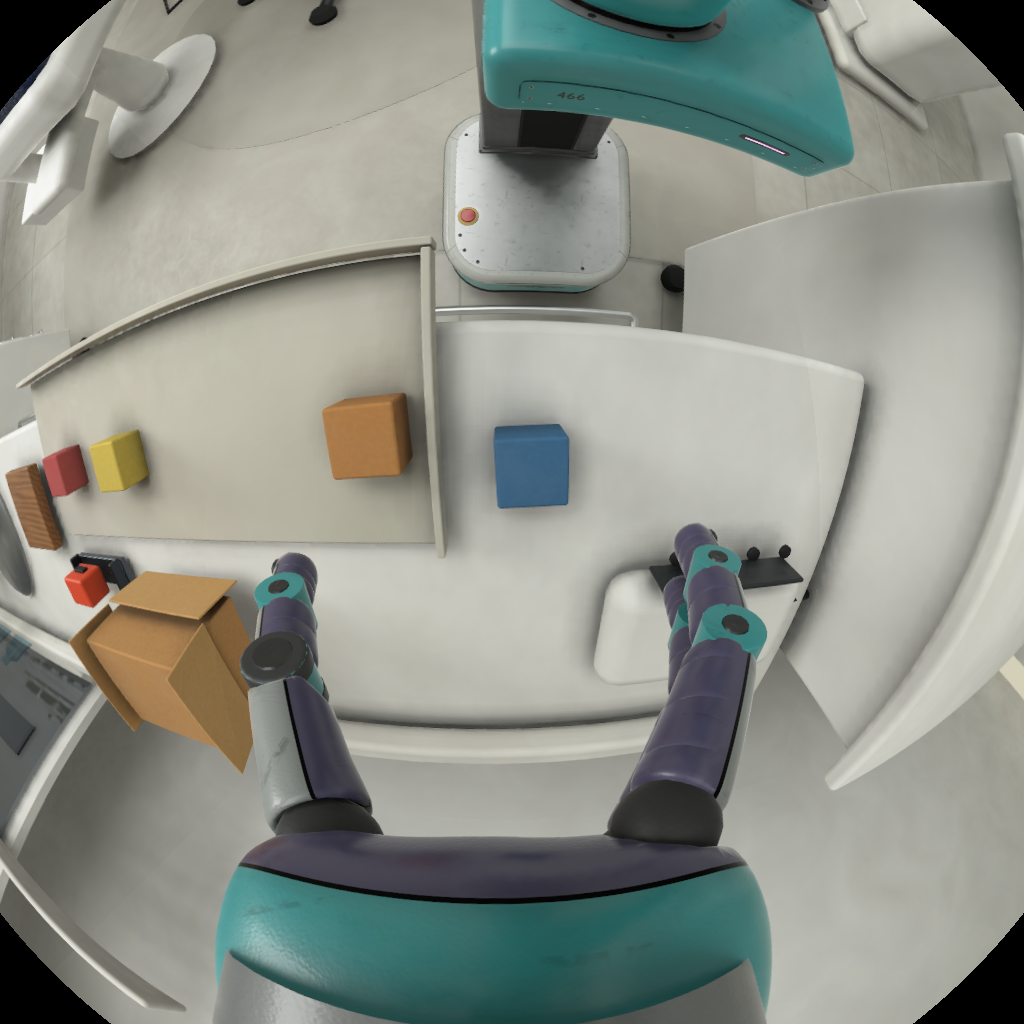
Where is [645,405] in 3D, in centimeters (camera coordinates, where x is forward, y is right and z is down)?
(34.0, 12.4, -9.9)

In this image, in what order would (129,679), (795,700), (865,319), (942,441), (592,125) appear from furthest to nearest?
1. (795,700)
2. (592,125)
3. (865,319)
4. (129,679)
5. (942,441)

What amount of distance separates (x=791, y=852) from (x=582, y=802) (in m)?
0.798

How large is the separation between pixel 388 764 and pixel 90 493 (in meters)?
1.274

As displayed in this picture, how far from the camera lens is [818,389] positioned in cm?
33.0

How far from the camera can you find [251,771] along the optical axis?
40.38 inches

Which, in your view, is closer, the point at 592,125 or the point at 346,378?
the point at 346,378

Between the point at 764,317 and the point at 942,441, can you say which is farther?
the point at 764,317

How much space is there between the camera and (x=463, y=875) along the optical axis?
0.027m

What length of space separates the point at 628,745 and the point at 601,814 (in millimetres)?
855

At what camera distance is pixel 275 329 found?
0.284m

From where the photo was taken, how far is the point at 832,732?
1.103 meters

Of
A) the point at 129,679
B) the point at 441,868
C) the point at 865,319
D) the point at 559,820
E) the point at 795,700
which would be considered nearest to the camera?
the point at 441,868

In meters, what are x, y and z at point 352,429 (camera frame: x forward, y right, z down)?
(0.281, -0.123, -0.064)

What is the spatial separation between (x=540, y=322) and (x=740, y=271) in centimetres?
58.4

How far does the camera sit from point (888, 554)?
0.320 meters

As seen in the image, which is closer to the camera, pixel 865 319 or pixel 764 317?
pixel 865 319

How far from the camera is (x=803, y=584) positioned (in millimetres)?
447

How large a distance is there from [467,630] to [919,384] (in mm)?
618

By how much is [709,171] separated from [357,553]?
1424 mm

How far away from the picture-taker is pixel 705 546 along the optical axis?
98 mm

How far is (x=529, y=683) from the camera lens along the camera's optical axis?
0.494 metres

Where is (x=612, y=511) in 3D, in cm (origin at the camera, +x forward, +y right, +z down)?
(38.6, 10.1, -0.1)
